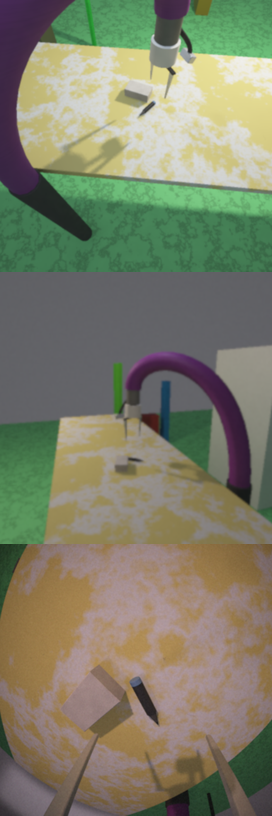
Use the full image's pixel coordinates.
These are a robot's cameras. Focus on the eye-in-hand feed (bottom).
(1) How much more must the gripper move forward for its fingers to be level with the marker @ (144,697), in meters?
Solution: Something like 0.091 meters.
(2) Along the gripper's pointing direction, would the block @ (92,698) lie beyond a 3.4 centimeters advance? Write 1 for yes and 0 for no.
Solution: 1
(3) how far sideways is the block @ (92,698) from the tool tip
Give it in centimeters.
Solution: Roughly 8.1 centimeters to the left for the block @ (92,698).
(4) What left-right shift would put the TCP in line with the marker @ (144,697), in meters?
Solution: That's 0.012 meters to the left.
